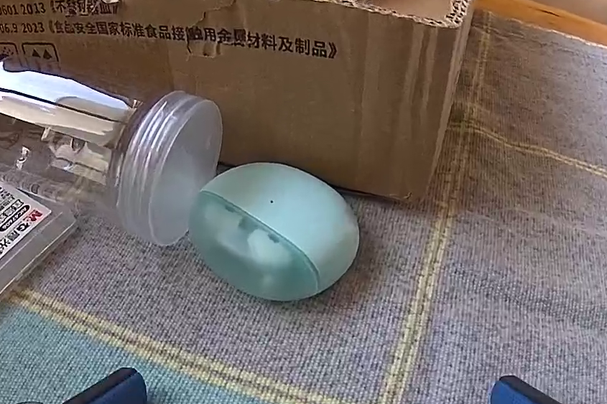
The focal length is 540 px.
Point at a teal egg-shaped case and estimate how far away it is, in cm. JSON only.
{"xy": [272, 229], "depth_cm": 16.7}
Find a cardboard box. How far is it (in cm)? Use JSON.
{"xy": [344, 92], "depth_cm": 16.9}
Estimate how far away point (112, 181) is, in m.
0.158
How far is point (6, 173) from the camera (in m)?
0.189
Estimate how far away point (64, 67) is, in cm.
19.2
